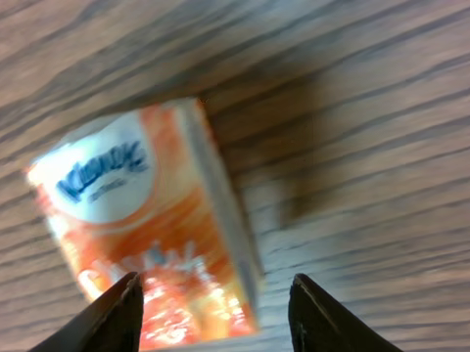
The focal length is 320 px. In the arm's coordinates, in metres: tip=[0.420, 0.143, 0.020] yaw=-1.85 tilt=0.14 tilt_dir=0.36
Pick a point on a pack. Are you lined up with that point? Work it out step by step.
Pack: pixel (149, 220)
Going straight down, the gripper lands at: (213, 291)
Offset right in the image ≈ -0.019 m
Offset up in the image ≈ 0.022 m
Image right, in the arm's axes = (cos(yaw), sin(yaw)) = (cos(-1.85), sin(-1.85)) = (-0.276, -0.961)
Image up, in the arm's axes = (-sin(yaw), cos(yaw)) = (0.961, -0.276)
Move = offset right × image right + offset up × image up = -0.019 × (-0.276, -0.961) + 0.022 × (0.961, -0.276) = (0.026, 0.012) m
Target = tip + move = (0.420, 0.143) + (0.026, 0.012) = (0.446, 0.155) m
Length of the move = √(0.026² + 0.012²) = 0.029 m
Lined up (within 0.02 m)? 0.029 ≥ 0.02, so no
